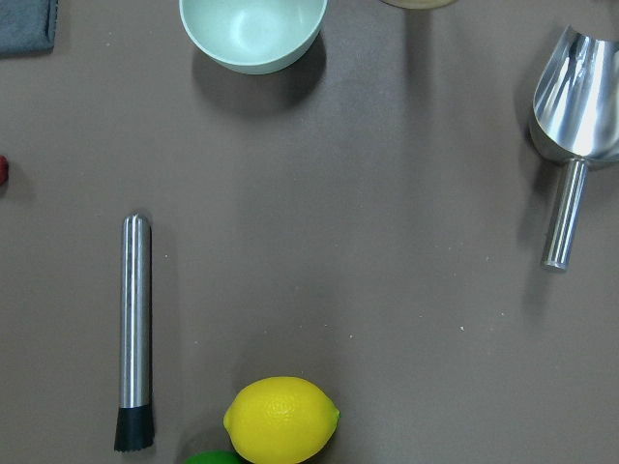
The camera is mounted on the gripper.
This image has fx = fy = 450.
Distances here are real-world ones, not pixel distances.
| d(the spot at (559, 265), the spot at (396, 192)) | 146 mm. |
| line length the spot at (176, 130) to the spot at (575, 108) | 367 mm. |
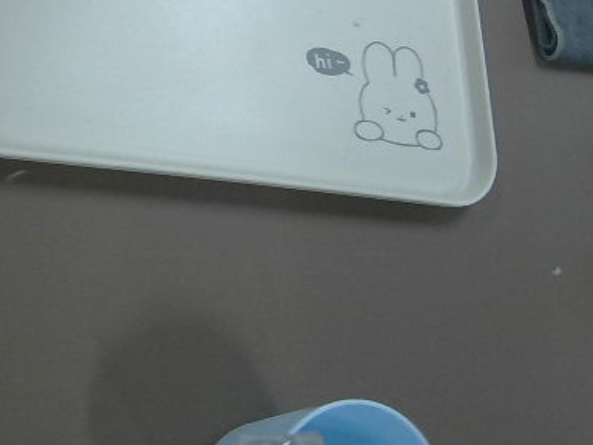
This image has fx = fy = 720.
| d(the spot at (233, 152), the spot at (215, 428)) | 130 mm. |
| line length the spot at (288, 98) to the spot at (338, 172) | 48 mm. |
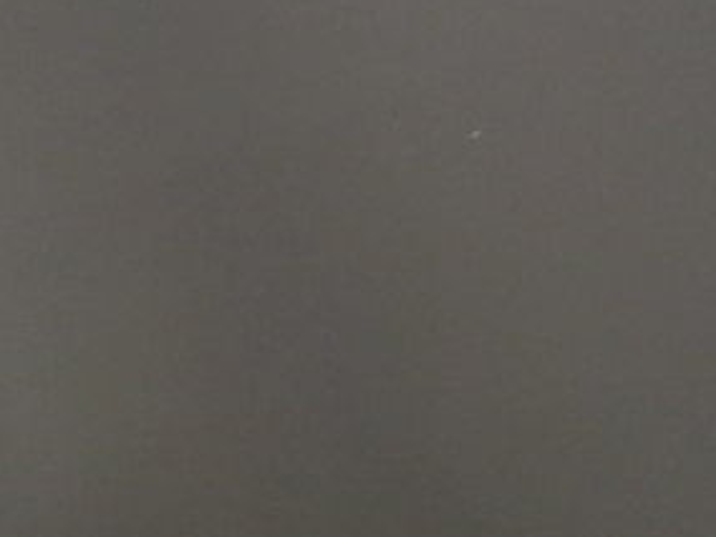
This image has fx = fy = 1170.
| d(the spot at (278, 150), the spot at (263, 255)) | 34 mm. |
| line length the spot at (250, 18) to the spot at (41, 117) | 73 mm. |
